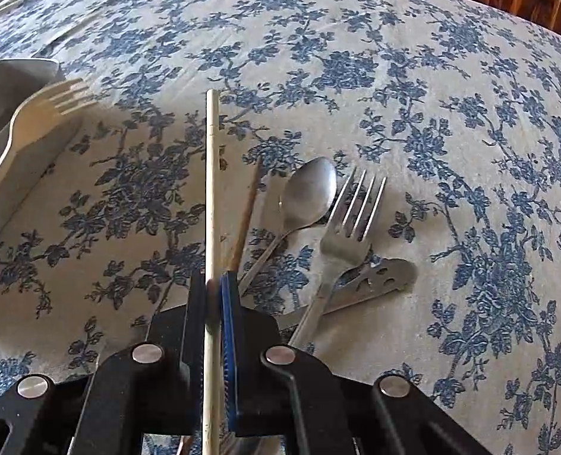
**Question:** Estimate the camera's range to pixel [385, 340]. Write numbers in words.
**Answer:** one hundred seventy-one millimetres

**Question:** Estimate the camera's range to pixel [99, 142]. Write numbers in words.
**Answer:** two hundred forty-one millimetres

**Question:** Estimate the camera's range to pixel [325, 99]. Write numbers in words.
**Answer:** two hundred sixty-eight millimetres

**Question:** Estimate the camera's range to pixel [346, 22]. Write numbers in words.
**Answer:** three hundred forty-three millimetres

